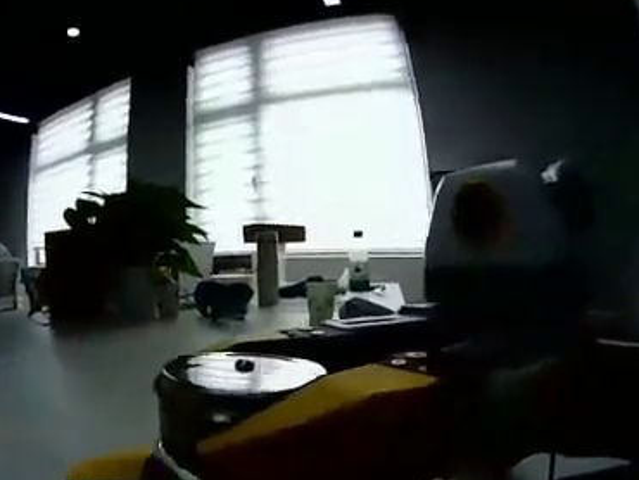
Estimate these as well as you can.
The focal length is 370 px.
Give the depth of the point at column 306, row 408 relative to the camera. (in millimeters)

58mm

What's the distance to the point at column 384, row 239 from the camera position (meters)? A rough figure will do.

2.32m

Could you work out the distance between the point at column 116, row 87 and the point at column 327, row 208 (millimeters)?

2340mm

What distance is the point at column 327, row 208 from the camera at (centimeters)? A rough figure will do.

241cm

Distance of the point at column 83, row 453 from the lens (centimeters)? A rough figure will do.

20cm

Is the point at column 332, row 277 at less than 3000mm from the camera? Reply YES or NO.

YES

